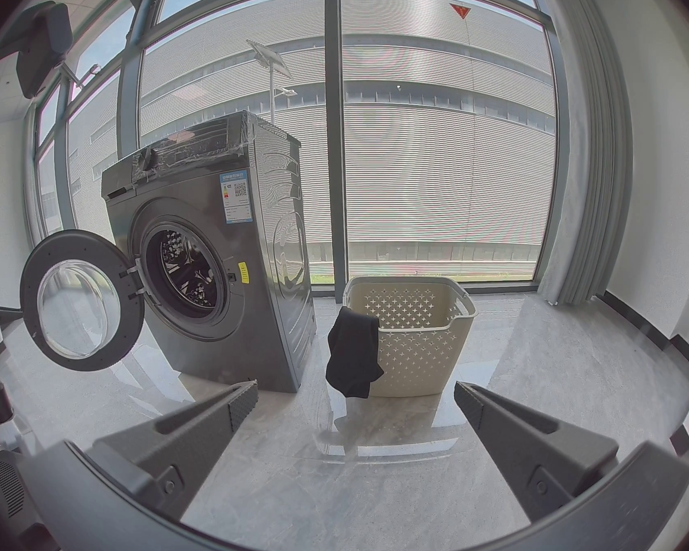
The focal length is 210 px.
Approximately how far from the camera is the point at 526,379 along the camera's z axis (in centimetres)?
62.2

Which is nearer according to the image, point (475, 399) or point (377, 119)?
point (475, 399)

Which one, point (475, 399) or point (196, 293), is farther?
point (196, 293)

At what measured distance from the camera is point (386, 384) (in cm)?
62.5

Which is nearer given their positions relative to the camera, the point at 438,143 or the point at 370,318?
the point at 370,318

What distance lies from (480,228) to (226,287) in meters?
1.387

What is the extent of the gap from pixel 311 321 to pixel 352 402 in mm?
382

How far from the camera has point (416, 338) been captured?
1.747 ft

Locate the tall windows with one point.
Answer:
(449, 128)

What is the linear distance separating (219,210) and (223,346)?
428 mm

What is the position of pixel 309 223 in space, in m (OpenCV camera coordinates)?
(-0.203, -0.303, 1.194)

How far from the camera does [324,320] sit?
1.113m

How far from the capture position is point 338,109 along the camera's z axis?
0.835m

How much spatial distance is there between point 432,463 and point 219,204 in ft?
2.822

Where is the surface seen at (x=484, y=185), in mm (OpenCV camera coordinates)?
(836, -547, 1062)

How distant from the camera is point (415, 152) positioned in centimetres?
102.4

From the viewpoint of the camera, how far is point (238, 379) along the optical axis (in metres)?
0.675

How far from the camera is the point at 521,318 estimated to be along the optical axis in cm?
98.0
